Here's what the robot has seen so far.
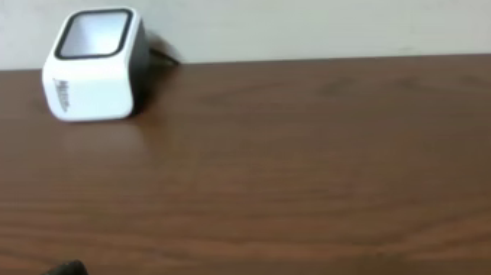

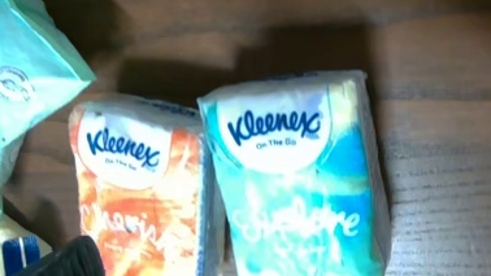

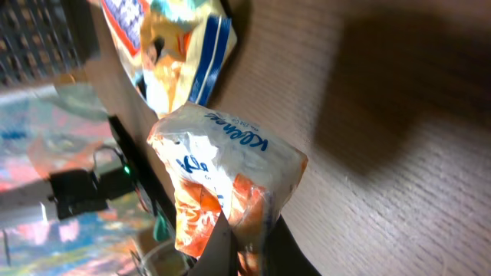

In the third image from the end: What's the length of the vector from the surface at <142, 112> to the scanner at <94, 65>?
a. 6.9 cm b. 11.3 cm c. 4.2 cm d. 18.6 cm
a.
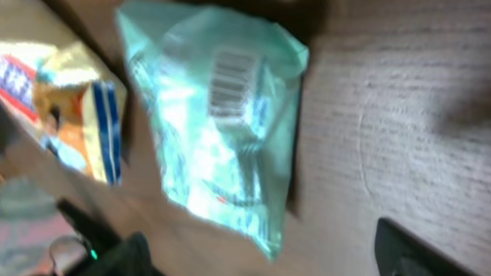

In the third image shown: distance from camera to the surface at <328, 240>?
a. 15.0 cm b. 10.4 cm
a.
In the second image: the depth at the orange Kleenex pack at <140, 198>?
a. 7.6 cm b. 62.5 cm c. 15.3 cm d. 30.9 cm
c.
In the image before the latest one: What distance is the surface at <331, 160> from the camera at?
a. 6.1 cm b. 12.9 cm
b.
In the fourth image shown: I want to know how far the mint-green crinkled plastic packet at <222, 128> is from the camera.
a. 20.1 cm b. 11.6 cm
b.
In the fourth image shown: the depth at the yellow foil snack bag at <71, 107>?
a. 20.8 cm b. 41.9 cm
a.
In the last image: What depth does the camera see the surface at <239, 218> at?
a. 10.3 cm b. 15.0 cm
b.
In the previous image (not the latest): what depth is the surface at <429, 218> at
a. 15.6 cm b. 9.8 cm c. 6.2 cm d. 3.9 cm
b.
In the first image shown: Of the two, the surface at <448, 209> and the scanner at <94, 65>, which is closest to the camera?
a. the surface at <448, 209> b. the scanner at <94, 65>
a.
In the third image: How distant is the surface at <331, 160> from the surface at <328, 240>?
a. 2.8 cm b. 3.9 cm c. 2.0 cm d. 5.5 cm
d.
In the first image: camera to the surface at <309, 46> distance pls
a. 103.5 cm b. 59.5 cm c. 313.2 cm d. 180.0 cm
b.
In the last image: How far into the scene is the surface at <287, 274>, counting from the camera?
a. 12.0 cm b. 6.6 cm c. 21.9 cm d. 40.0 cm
c.
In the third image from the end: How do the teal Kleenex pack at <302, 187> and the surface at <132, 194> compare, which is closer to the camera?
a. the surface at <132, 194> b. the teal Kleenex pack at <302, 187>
b.
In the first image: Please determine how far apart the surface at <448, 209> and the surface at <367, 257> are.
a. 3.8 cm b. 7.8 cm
b.
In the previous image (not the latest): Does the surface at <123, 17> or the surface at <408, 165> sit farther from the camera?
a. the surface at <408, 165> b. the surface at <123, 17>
b.
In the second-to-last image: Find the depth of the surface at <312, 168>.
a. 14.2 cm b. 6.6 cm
a.
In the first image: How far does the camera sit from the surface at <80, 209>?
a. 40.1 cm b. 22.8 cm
a.
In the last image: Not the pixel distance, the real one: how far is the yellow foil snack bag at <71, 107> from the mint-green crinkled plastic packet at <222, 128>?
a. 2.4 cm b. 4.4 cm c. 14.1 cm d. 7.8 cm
c.
